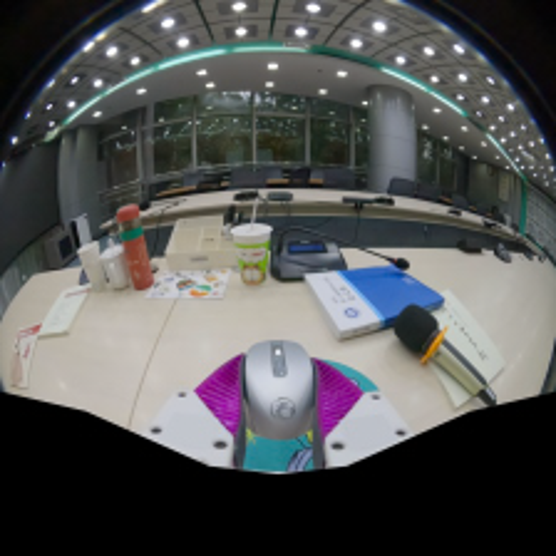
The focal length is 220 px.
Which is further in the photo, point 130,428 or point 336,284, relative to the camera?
point 336,284

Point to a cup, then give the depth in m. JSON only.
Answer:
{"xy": [251, 251], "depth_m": 0.468}

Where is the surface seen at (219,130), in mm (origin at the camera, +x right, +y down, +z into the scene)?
(-1349, -3376, 4012)

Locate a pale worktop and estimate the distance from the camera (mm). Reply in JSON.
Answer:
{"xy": [150, 348], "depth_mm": 330}

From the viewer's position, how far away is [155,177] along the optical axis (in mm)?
4123

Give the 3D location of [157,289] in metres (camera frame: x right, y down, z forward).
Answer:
(-0.316, 0.031, 0.506)

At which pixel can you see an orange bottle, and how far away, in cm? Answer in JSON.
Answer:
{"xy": [135, 249], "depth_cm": 45.3}

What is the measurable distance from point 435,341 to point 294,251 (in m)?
0.413

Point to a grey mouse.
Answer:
[279, 385]

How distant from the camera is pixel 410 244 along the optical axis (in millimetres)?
2789

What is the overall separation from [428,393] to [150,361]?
45.9cm

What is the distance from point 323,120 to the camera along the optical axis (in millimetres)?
4336

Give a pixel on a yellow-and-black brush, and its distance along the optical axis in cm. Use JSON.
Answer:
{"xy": [435, 341], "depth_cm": 26.4}

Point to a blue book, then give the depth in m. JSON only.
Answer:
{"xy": [373, 299], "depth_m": 0.422}

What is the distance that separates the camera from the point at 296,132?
14.556ft

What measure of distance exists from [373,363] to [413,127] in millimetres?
4507

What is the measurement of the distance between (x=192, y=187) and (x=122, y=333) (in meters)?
3.293

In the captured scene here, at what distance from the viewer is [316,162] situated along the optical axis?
16.113 feet

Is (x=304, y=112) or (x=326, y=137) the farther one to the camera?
(x=326, y=137)

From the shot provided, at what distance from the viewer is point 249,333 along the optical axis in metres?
0.381

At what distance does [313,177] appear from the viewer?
3.988 metres

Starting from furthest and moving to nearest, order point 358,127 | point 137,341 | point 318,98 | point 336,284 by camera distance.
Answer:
point 358,127 → point 318,98 → point 336,284 → point 137,341

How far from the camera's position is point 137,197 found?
161.06 inches
